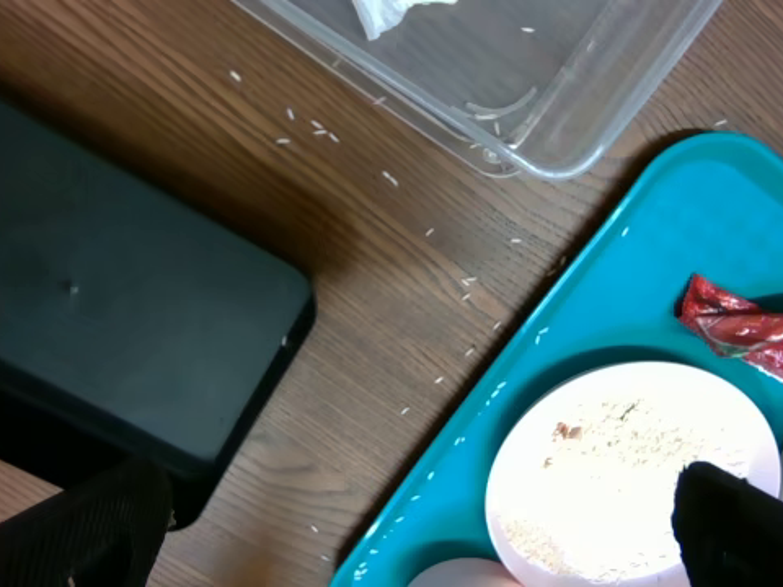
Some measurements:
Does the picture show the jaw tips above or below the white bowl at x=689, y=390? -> The jaw tips appear below the white bowl at x=689, y=390 in the picture.
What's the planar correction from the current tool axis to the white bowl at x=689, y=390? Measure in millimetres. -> The gripper should go 161 mm right and 122 mm down.
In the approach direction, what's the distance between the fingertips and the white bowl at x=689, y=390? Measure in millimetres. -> Around 192 mm to go.
